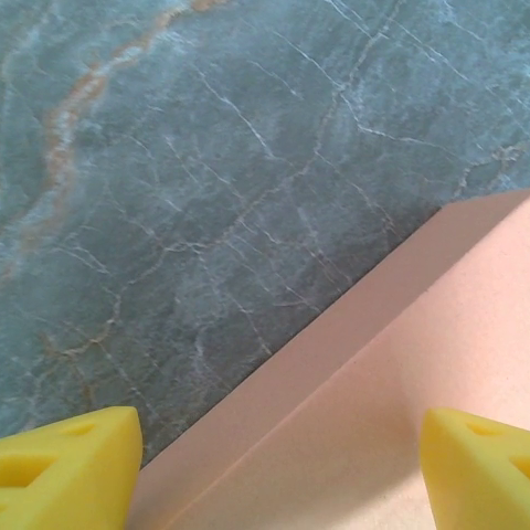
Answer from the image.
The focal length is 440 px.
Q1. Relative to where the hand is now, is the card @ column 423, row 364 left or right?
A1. Right.

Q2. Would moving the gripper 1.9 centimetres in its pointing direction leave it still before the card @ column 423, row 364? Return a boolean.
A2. False

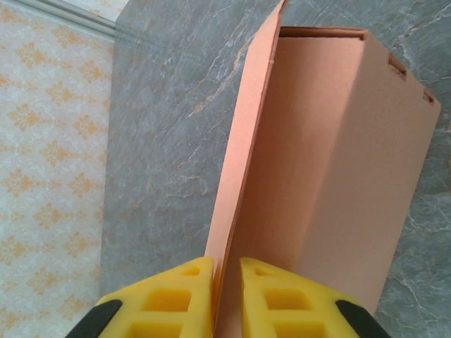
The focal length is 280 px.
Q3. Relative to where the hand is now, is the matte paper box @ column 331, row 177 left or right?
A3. Right.

